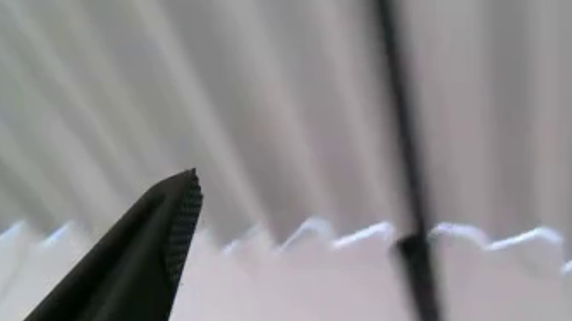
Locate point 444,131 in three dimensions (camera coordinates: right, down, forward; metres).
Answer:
(0.348, -0.064, 1.200)

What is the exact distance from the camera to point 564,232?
125.6 centimetres

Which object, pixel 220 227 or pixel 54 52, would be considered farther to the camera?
pixel 220 227

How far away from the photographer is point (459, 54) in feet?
3.460

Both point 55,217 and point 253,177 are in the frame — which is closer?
point 253,177

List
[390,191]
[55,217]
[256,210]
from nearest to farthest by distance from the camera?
[390,191], [256,210], [55,217]

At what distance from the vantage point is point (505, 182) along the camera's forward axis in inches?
48.73

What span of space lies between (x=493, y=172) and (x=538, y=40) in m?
0.347

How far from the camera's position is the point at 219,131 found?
4.458 feet

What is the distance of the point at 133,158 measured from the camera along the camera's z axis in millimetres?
1532

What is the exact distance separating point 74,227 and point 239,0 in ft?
3.277

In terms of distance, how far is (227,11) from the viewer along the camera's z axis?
115.1cm

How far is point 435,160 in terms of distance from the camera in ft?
4.155

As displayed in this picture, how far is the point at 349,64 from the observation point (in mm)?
1119

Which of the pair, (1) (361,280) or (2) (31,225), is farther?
(2) (31,225)

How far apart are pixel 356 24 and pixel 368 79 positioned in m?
0.120

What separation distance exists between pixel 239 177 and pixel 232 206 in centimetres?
15.1

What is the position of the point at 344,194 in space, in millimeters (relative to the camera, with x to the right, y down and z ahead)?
(152, 89, 1419)

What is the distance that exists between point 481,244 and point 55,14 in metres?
1.107

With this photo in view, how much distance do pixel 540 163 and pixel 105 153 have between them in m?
1.097

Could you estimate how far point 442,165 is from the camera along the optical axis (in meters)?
1.272

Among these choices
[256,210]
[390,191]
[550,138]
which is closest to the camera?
[550,138]

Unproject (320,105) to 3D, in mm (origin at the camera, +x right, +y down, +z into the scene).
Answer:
(79, -118, 1234)
